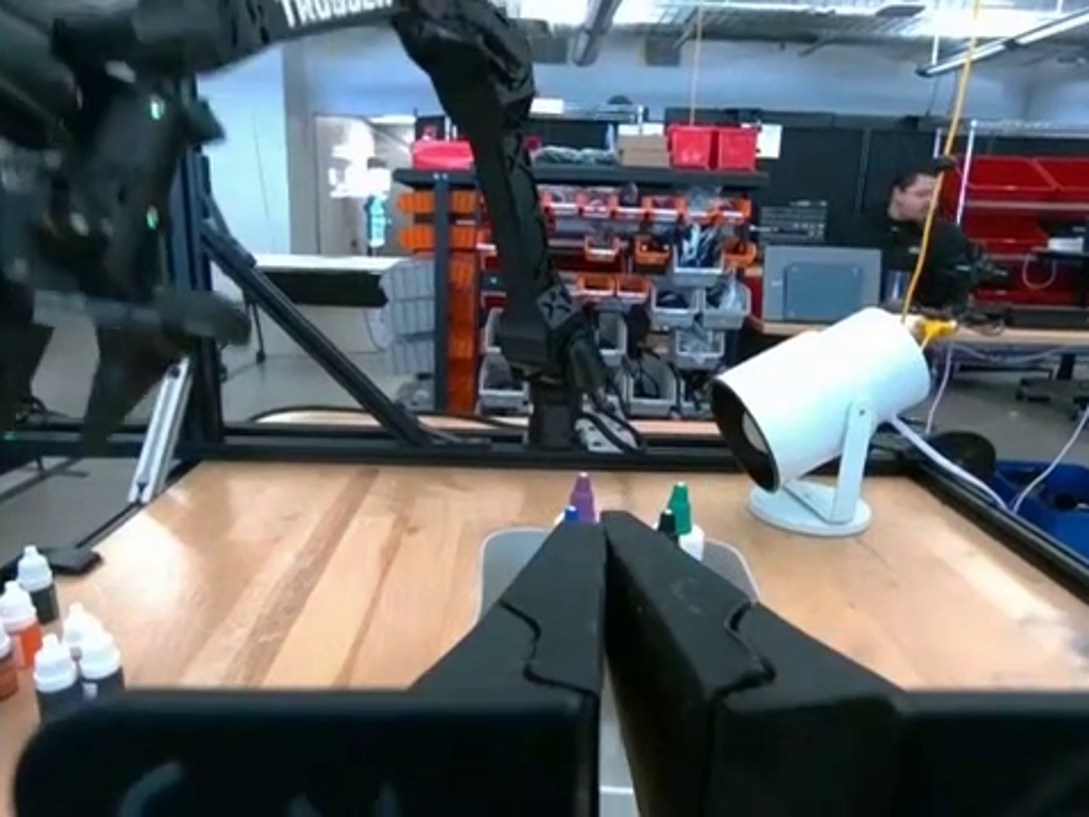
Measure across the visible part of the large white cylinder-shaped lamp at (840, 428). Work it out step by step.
True size ≈ 16.0 cm
Edges: (744, 468), (929, 392)
Size in the image = √((929 − 744)² + (468 − 392)²) = 200 px
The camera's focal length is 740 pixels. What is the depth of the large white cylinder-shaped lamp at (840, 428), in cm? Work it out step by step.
Distance = focal length × true size / size in the image = 740 × 16.0 / 200 = 59.2 cm
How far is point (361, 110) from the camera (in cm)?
445.5
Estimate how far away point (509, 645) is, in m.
0.065
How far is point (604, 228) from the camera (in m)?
2.273
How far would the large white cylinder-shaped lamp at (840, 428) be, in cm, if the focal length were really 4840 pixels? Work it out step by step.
Distance = focal length × true size / size in the image = 4840 × 16.0 / 200 = 387.2 cm
